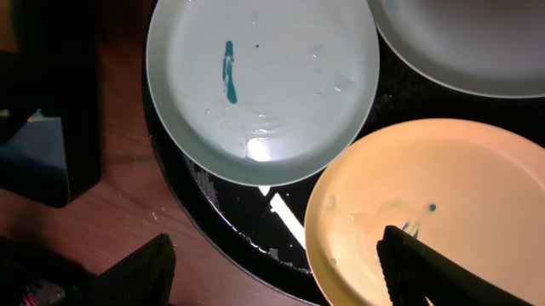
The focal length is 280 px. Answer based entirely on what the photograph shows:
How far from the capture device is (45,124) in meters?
0.322

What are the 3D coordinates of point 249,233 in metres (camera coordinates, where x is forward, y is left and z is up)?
(0.272, 0.020, -0.080)

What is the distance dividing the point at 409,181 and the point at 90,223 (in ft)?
1.210

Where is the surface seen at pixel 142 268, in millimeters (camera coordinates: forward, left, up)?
(74, 34, -31)

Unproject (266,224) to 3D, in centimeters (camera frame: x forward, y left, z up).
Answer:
(26.4, 0.3, -7.0)

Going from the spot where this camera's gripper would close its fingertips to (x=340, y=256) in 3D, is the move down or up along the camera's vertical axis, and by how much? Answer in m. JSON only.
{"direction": "down", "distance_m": 0.057}

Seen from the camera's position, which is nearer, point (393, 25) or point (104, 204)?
point (393, 25)

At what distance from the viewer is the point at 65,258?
387mm

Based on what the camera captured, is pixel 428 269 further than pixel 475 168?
No

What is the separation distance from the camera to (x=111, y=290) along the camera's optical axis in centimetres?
6.1

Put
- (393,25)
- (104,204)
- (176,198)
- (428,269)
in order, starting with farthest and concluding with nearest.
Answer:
(104,204), (176,198), (393,25), (428,269)

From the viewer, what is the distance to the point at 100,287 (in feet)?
0.201

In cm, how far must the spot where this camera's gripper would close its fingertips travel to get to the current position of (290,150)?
14.5

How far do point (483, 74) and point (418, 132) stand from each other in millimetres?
52

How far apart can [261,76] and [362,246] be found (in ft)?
0.544

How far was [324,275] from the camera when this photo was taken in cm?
23.7

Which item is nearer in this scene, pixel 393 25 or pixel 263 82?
pixel 393 25

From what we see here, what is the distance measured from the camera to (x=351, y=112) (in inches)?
8.26

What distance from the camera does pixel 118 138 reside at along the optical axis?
29.6cm

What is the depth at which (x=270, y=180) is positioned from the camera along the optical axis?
0.769 ft

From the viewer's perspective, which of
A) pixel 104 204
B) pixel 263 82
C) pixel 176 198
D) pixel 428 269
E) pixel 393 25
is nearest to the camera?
pixel 428 269

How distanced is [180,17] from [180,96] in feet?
0.214

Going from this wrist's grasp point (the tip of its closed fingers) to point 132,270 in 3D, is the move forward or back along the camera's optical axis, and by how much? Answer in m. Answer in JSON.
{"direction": "back", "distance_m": 0.025}

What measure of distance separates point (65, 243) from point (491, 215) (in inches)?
19.13

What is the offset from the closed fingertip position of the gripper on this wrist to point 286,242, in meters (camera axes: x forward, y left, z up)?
(0.167, -0.016, -0.051)

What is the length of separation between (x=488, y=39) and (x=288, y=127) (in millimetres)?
145

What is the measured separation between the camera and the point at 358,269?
0.240m
